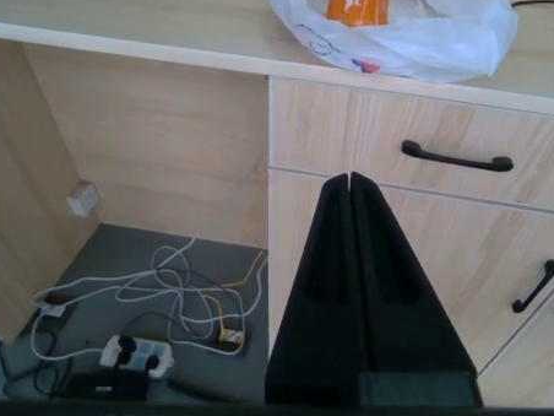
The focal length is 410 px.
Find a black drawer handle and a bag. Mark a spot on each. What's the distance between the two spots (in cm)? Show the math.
Black drawer handle: at (501, 165), depth ≈ 48.0 cm
Bag: at (441, 43), depth ≈ 36.0 cm
Gap in the image plane ≈ 13.9 cm
Depth gap = 48.0 - 36.0 = 12.0 cm
Distance = √(gap in the image plane² + depth gap²) = √(13.9² + 12.0²) = 18.4 cm
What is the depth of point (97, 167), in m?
1.26
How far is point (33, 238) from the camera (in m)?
1.16
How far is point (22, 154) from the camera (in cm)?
106.9
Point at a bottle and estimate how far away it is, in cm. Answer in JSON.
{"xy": [363, 4], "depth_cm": 43.2}
